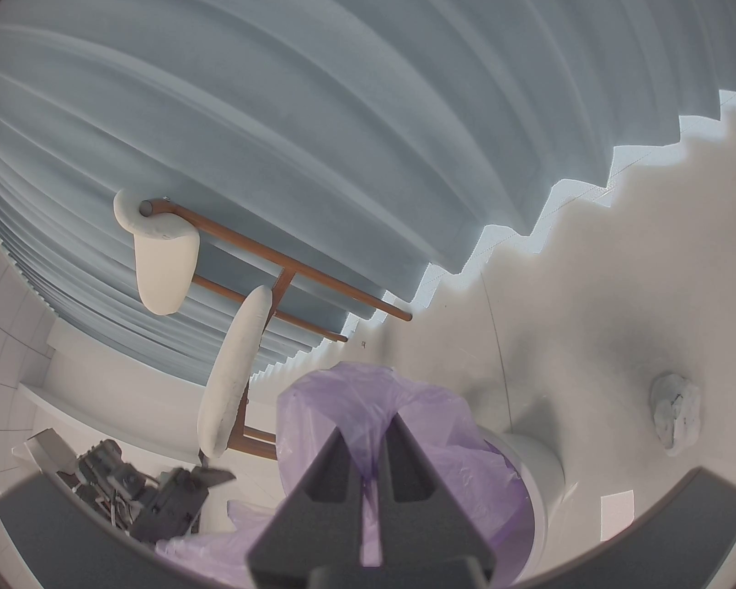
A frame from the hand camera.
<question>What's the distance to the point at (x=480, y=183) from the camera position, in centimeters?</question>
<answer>43.0</answer>
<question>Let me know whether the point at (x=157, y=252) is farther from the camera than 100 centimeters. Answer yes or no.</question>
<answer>No.</answer>
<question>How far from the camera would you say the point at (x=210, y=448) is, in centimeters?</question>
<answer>29.3</answer>
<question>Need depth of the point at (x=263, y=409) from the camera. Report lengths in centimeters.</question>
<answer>139.4</answer>
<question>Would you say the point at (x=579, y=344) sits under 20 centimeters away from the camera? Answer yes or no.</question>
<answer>No.</answer>
